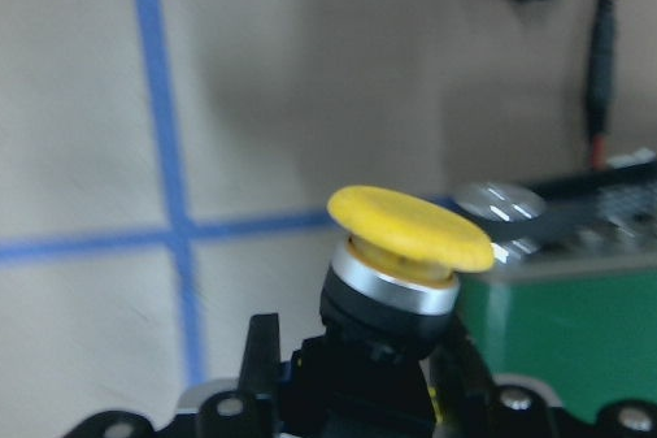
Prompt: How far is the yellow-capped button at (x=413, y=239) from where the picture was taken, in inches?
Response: 5.3

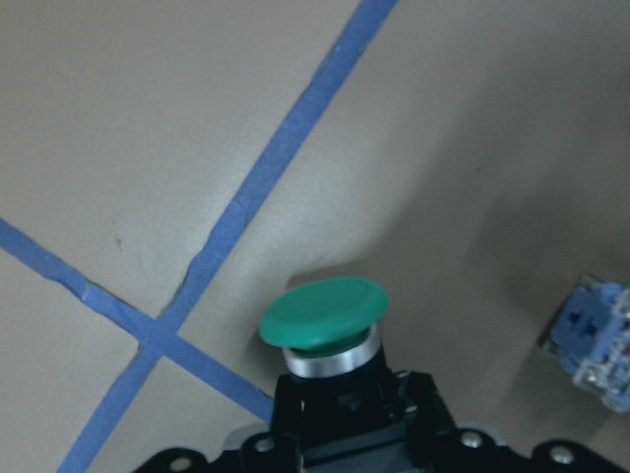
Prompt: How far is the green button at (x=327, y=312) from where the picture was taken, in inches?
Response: 5.5

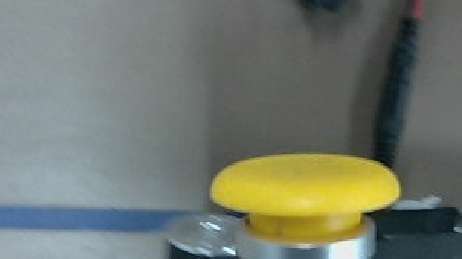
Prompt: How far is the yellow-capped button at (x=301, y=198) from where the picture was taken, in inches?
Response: 5.7

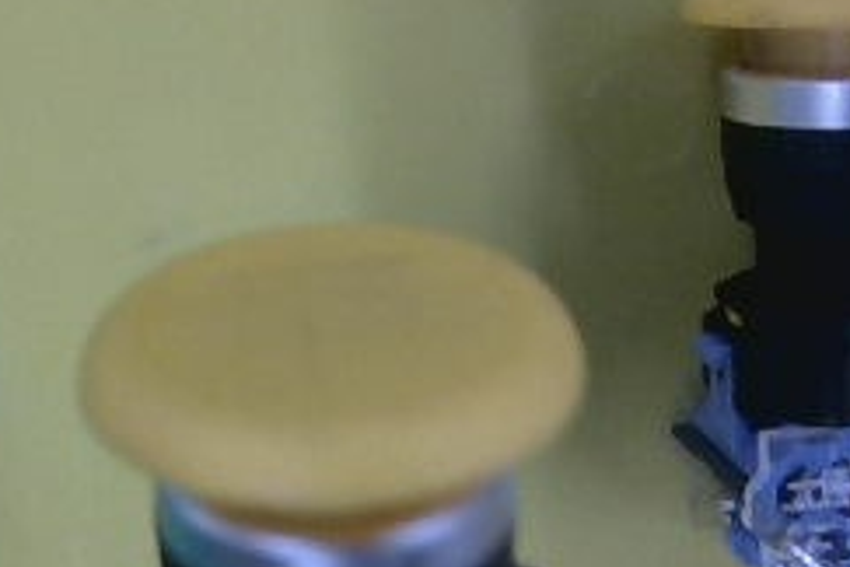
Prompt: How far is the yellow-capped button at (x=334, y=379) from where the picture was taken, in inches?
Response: 5.2

